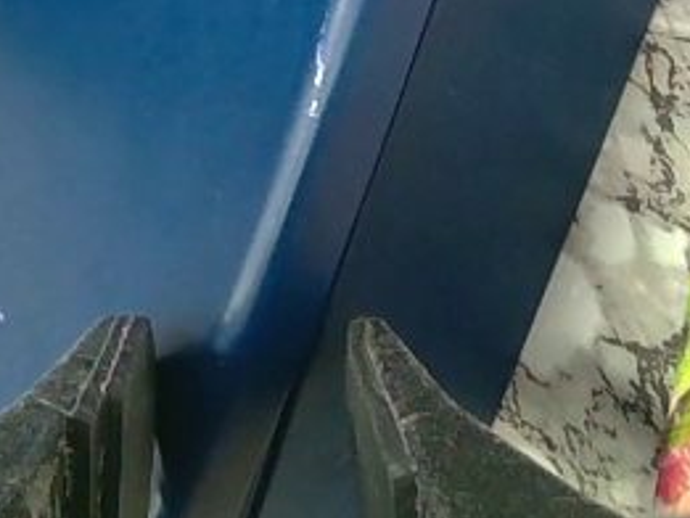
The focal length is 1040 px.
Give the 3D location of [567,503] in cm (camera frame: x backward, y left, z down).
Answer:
(-8.3, -1.7, 1.9)

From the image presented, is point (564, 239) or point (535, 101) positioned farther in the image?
point (564, 239)

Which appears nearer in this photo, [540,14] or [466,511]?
[466,511]

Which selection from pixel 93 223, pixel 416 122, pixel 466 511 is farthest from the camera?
pixel 93 223

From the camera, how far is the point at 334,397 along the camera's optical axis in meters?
0.154

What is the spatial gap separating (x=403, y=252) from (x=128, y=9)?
0.192 feet

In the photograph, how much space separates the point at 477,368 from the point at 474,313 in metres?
0.013

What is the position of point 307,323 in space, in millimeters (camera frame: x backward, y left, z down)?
(-144, 5, 9)

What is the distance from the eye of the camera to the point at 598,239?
17.8 cm

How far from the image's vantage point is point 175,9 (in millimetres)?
153

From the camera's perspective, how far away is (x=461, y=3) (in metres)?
0.139

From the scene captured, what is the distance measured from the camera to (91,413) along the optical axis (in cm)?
10.4

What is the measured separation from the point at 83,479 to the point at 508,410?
108 millimetres

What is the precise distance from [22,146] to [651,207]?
108 millimetres

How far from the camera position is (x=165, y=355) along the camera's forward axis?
149 mm

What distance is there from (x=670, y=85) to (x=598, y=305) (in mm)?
38

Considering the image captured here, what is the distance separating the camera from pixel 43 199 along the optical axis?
0.175m

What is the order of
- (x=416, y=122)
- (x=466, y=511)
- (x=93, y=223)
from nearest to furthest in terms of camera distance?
(x=466, y=511)
(x=416, y=122)
(x=93, y=223)

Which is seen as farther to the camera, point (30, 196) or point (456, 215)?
point (30, 196)

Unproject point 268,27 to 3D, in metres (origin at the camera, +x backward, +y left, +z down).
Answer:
(-0.140, 0.010, -0.032)

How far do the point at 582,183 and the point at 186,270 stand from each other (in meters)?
0.072

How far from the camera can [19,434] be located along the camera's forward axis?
0.320 feet

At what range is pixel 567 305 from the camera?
182 millimetres
